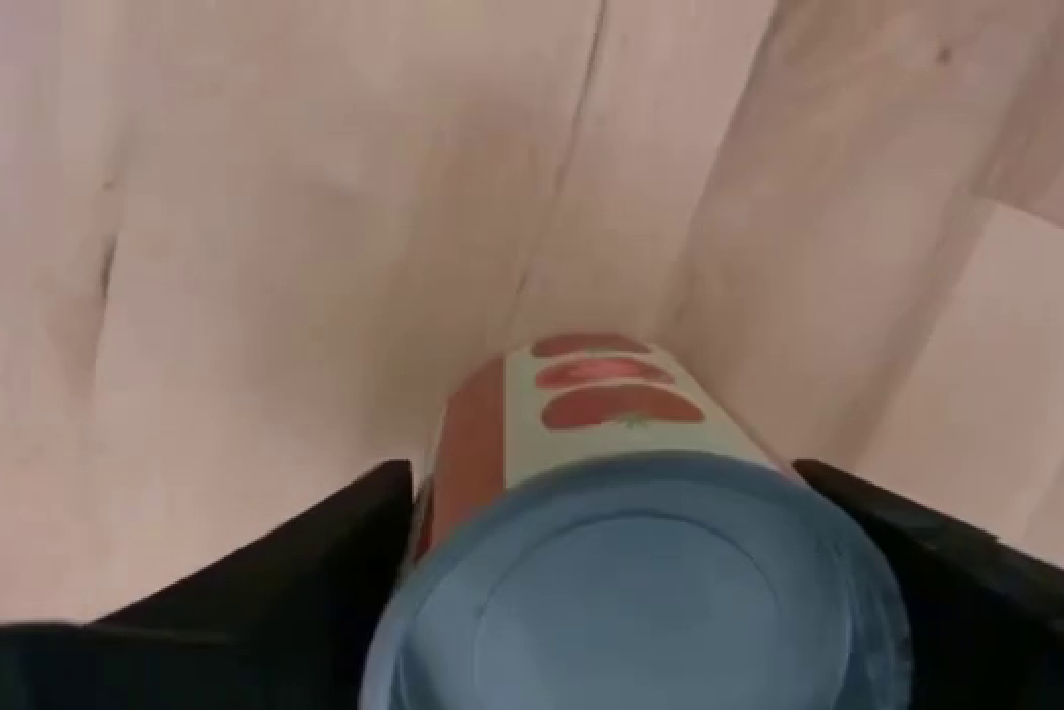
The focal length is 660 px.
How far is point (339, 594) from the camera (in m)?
0.08
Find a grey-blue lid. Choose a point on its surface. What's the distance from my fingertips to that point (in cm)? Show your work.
Where the fingertips would meet: at (611, 483), depth: about 10.9 cm
Grey-blue lid: at (663, 598), depth: about 7.7 cm
Forward = object depth - fingertip depth = 7.7 - 10.9 = -3.2 cm
Right of the fingertips: about 0.3 cm
Down from the fingertips: about 0.8 cm
Distance = sqrt(forward^2 + right^2 + down^2) = sqrt((-3.2)^2 + 0.3^2 + 0.8^2) = 3.3 cm
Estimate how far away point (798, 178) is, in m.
0.11
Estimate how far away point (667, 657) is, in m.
0.08
